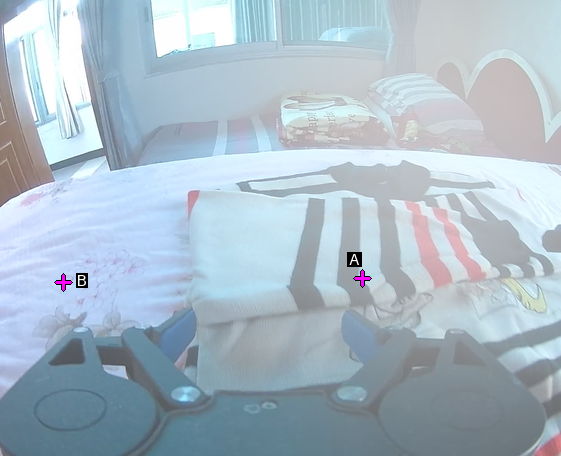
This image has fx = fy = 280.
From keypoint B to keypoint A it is 11.5 inches.
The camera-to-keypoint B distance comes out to 8.9 inches.
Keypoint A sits 8.4 inches from the camera.
